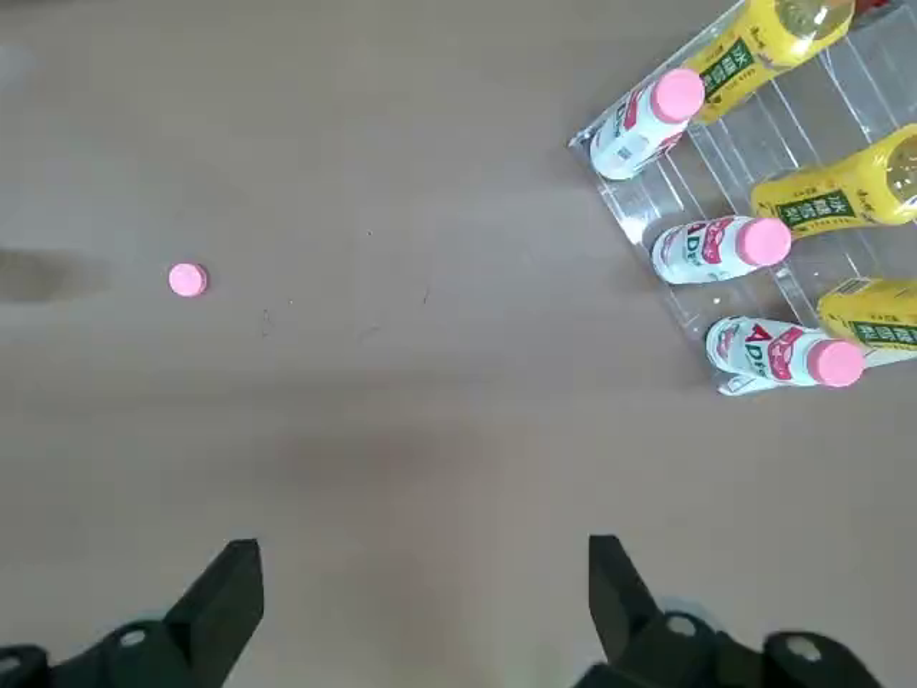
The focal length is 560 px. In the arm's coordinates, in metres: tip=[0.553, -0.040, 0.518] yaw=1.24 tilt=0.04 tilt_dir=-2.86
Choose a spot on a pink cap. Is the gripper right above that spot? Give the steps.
Pink cap: pixel (677, 99)
Going straight down, the gripper lands at: (465, 356)
Offset right in the picture ~ 0.176 m
Offset up in the picture ~ 0.229 m
Picture right, in the arm's axes = (cos(yaw), sin(yaw)) = (cos(1.24), sin(1.24)) = (0.325, 0.946)
Picture up, in the arm's axes = (-sin(yaw), cos(yaw)) = (-0.946, 0.325)
Move = offset right * picture right + offset up * picture up = 0.176 * (0.325, 0.946) + 0.229 * (-0.946, 0.325) = (-0.159, 0.241) m
Goal = tip + move = (0.553, -0.040) + (-0.159, 0.241) = (0.394, 0.201) m
Length of the move = sqrt((-0.159)**2 + 0.241**2) = 0.289 m
Lined up (within 0.02 m)? 0.289 >= 0.02, so no
